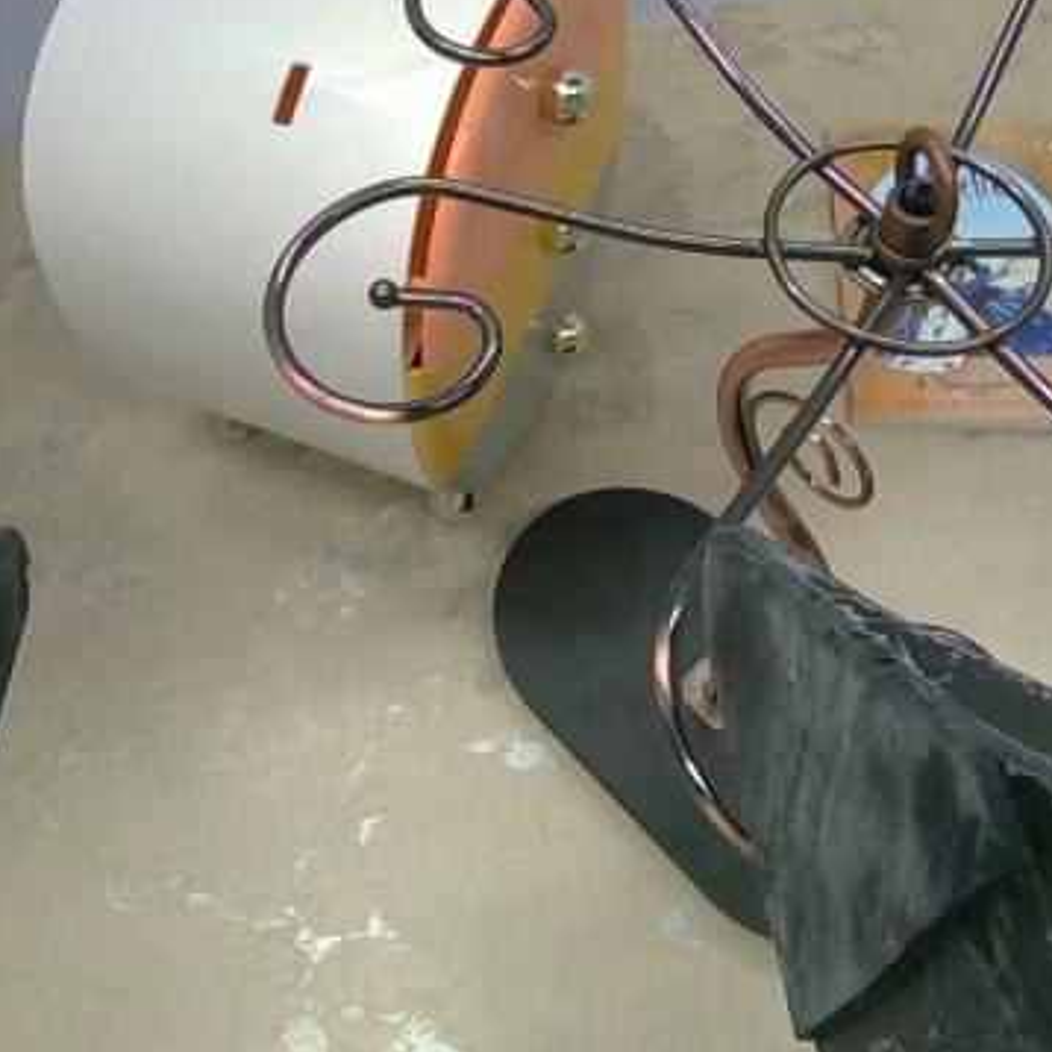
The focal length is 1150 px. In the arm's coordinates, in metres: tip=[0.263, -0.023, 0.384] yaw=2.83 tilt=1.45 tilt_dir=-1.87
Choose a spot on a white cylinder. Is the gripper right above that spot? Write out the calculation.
White cylinder: pixel (230, 74)
Where the gripper would land: (511, 966)
Gap right in the image ≈ -0.072 m
Gap up in the image ≈ 0.245 m
Image right, in the arm's axes = (cos(yaw), sin(yaw)) = (cos(2.83), sin(2.83)) = (-0.952, 0.307)
Image up, in the arm's axes = (-sin(yaw), cos(yaw)) = (-0.307, -0.952)
Move = gap right * image right + gap up * image up = -0.072 * (-0.952, 0.307) + 0.245 * (-0.307, -0.952) = (-0.007, -0.255) m
Target = tip + move = (0.263, -0.023) + (-0.007, -0.255) = (0.256, -0.278) m
Length of the move = sqrt((-0.007)^2 + (-0.255)^2) = 0.255 m
Lined up (within 0.02 m)? 0.255 >= 0.02, so no
